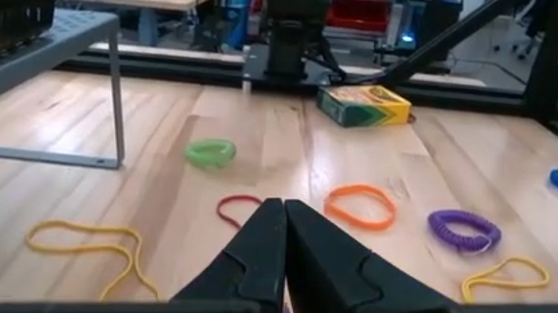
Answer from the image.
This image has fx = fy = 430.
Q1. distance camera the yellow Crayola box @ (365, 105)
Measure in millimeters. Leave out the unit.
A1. 524

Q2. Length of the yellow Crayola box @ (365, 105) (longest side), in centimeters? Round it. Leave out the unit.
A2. 11

